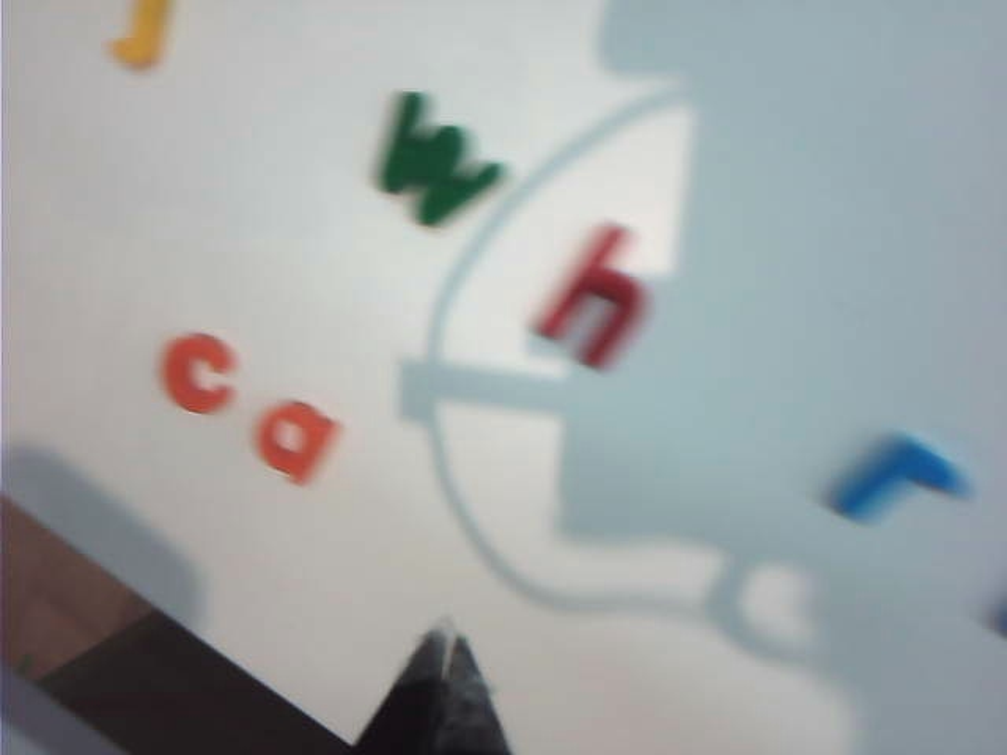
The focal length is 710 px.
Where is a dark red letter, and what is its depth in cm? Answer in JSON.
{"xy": [595, 279], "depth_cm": 16.9}
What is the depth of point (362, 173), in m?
0.18
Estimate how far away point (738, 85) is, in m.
0.15
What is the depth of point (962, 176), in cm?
14.4
